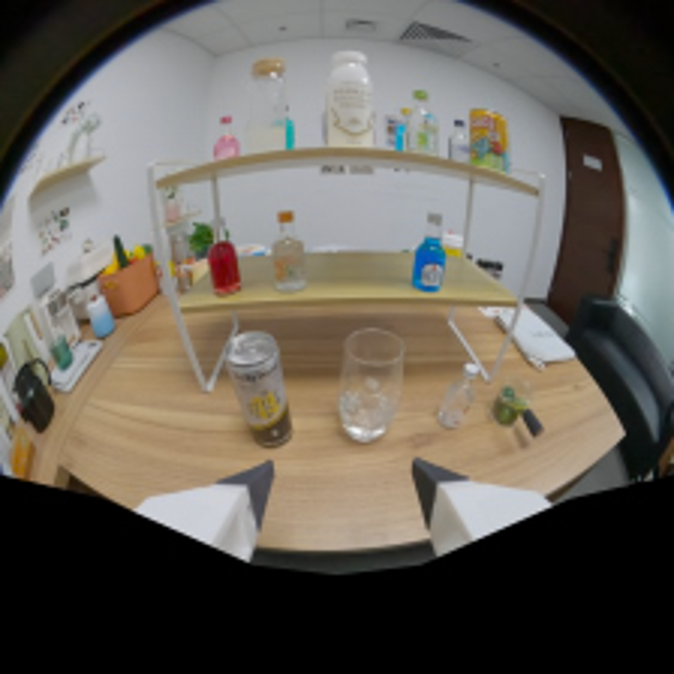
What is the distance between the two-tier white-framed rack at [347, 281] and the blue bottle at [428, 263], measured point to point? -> Approx. 0.109 metres
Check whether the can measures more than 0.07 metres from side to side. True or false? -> False
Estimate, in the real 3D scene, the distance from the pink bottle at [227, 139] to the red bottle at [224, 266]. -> Approx. 0.208 metres
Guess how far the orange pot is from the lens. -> Approx. 0.572 metres
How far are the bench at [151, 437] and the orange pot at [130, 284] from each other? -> Approx. 0.521 metres
